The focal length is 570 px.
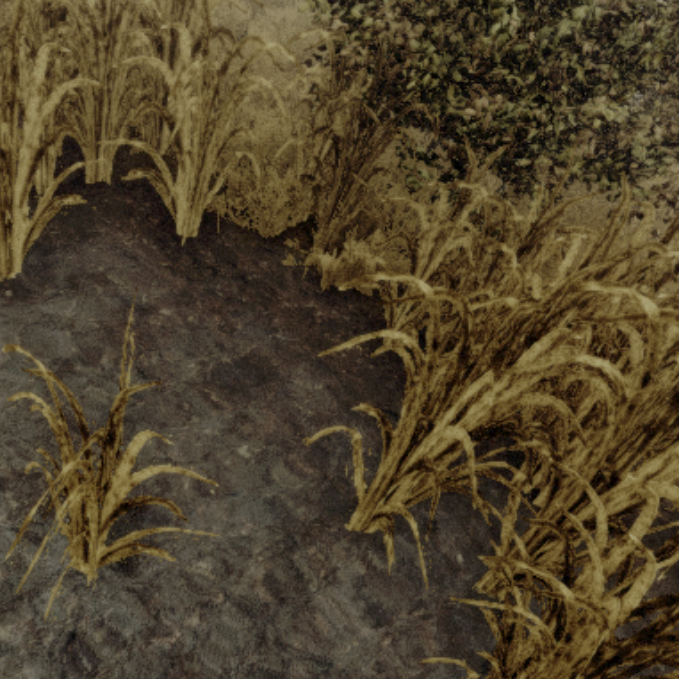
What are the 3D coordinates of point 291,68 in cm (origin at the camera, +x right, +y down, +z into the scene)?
(-57, -318, 635)

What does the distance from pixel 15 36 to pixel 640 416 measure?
3.06 metres

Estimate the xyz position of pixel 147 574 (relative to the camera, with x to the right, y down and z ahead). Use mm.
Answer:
(-801, 959, 2522)

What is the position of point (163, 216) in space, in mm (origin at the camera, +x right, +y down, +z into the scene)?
(-1277, -905, 4063)

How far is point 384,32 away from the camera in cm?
338

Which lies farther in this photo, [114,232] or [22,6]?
[114,232]

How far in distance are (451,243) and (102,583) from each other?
224 centimetres

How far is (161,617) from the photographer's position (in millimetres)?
2436

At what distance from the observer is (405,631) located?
2696 mm

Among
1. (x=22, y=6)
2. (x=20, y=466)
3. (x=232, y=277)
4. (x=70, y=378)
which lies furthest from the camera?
(x=232, y=277)

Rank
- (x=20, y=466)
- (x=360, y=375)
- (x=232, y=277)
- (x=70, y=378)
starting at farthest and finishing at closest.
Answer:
(x=232, y=277) → (x=360, y=375) → (x=70, y=378) → (x=20, y=466)

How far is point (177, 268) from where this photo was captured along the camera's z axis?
3761 mm

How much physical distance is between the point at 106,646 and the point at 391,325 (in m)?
2.25

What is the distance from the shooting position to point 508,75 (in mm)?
3149

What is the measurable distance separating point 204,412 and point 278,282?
120 cm

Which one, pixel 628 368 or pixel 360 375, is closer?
pixel 628 368

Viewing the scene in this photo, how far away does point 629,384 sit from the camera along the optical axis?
8.69ft

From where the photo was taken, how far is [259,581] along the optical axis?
2.64 m

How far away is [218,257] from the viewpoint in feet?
13.0

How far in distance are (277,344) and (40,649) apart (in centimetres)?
187

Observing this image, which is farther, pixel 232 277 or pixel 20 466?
pixel 232 277

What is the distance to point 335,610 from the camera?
2666 millimetres

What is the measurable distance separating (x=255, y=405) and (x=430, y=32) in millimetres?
2353
